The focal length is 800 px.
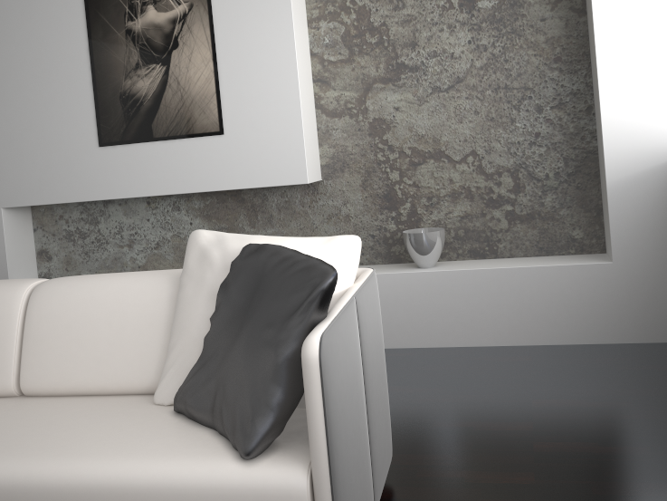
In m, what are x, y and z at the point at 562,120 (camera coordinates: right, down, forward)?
(1.16, -0.66, 4.05)

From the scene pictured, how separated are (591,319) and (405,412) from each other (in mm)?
1222

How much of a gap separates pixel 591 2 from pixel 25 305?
280cm

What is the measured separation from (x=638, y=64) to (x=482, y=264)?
3.96 feet

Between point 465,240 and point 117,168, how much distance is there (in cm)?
194

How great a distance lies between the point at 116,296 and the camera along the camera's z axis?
2.48 meters

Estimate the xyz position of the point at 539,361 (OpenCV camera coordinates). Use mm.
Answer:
(929, 496, 3695)

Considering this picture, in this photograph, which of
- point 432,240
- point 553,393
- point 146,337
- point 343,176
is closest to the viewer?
point 146,337

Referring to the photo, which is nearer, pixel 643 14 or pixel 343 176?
pixel 643 14

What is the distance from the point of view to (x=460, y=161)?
165 inches

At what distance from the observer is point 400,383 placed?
11.7 ft

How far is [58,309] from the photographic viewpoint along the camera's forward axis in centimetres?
251

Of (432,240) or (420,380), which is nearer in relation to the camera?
(420,380)

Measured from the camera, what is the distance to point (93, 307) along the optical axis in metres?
2.49

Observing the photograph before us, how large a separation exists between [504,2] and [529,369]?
183cm

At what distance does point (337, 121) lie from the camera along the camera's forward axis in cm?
431

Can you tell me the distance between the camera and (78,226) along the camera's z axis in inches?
188

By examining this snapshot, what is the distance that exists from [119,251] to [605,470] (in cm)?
312

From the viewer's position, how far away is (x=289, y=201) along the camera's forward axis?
14.6ft

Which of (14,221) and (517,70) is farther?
(14,221)

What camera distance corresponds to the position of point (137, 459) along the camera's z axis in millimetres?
1877

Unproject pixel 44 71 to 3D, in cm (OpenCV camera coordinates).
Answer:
(-163, -101, 437)

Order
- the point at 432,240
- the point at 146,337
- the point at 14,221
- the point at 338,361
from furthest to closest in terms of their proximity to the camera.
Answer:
the point at 14,221
the point at 432,240
the point at 146,337
the point at 338,361
